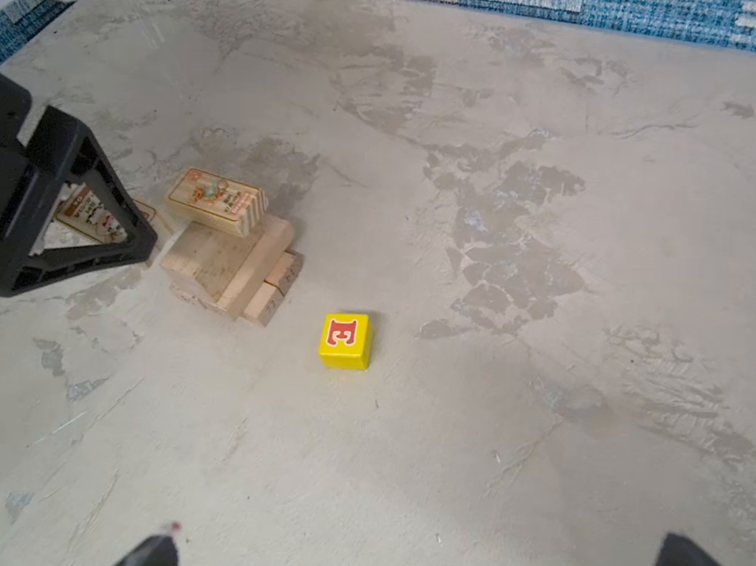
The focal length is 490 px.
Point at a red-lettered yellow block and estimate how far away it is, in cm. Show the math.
Location: (345, 345)
Edges: (344, 368), (347, 314)
Span in pixels = √((347 − 344)² + (368 − 314)²) = 54 px
True span ≈ 3.3 cm
Depth = focal length × true span / span in pixels = 490 × 3.3 / 54 = 29.9 cm
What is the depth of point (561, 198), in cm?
37.5
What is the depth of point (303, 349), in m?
0.333
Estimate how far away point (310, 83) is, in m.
0.473
